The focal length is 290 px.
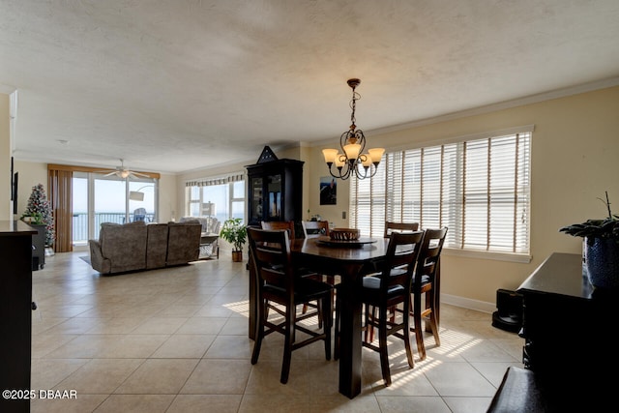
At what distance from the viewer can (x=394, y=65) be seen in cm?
234

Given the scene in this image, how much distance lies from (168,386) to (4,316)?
969mm

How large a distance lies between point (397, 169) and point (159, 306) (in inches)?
138

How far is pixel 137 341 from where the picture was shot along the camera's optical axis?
2.47m

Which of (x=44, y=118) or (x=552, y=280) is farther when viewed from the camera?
(x=44, y=118)

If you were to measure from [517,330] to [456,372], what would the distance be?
1096 mm

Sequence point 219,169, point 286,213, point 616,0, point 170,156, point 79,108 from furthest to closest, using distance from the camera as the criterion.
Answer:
point 219,169 > point 170,156 > point 286,213 > point 79,108 > point 616,0

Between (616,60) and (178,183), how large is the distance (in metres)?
9.61

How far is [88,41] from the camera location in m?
2.03

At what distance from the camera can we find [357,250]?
2.19m

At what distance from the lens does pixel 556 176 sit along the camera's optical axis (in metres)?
2.87

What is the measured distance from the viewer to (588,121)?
8.87 feet

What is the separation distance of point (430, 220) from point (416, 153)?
91 centimetres

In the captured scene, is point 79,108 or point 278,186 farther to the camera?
point 278,186

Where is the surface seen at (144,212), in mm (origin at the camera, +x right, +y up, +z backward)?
(-4961, -175, -8680)

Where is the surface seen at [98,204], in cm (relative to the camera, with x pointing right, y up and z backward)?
(-581, 5, -793)

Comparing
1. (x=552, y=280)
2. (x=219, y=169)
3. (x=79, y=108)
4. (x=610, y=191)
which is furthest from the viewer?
(x=219, y=169)

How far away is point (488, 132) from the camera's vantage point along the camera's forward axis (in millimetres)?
3268

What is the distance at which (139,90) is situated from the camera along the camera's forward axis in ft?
9.47

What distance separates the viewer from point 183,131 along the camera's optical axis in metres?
4.44

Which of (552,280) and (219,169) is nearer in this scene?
(552,280)

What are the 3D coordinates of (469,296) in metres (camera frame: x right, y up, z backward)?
(1.90, -1.07, -3.42)

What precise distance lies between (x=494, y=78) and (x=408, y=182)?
1.62m
